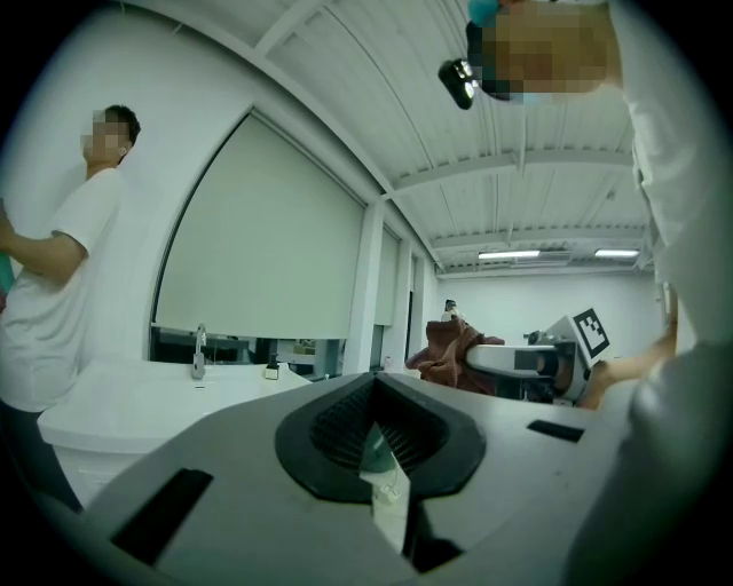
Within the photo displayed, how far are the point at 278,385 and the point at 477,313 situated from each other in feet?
13.801

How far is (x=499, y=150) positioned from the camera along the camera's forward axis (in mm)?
1198

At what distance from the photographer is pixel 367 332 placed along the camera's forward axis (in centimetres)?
173.3

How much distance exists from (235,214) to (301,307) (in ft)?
2.603

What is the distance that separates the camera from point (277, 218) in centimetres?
110.9

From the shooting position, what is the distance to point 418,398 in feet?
0.244

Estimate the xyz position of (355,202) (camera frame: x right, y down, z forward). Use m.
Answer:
(-0.156, -1.031, 1.877)

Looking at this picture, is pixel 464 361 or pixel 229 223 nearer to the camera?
pixel 464 361

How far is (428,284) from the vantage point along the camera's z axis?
3692 mm

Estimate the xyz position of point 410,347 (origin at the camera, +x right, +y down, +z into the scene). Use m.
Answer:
(0.799, 1.100, 3.185)

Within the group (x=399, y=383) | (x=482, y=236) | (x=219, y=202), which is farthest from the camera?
(x=482, y=236)

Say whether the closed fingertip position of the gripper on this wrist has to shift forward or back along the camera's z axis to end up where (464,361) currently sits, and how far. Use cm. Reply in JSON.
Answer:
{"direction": "forward", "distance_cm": 5.9}

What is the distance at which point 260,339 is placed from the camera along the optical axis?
1.169 metres

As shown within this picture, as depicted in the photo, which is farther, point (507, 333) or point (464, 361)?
point (507, 333)

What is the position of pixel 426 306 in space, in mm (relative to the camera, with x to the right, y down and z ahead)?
(1186, 326, 3450)

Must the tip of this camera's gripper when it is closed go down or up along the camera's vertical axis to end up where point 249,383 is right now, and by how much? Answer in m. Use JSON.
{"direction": "down", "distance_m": 0.392}

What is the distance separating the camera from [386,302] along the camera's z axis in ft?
8.037

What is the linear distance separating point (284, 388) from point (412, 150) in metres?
2.257

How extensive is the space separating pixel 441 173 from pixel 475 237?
1792 millimetres

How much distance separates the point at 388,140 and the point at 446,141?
567mm

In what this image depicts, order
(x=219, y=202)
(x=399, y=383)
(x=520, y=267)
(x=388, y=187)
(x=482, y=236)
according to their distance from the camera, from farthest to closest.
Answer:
(x=520, y=267) → (x=482, y=236) → (x=388, y=187) → (x=219, y=202) → (x=399, y=383)

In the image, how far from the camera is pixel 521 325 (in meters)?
3.094

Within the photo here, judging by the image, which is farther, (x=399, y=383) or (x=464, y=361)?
(x=464, y=361)

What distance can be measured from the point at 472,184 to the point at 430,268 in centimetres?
216.8

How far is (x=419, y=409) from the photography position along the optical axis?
6.8 cm

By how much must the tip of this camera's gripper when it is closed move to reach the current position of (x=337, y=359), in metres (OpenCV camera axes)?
(-0.377, 0.757, 1.798)

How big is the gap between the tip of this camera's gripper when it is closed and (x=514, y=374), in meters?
0.133
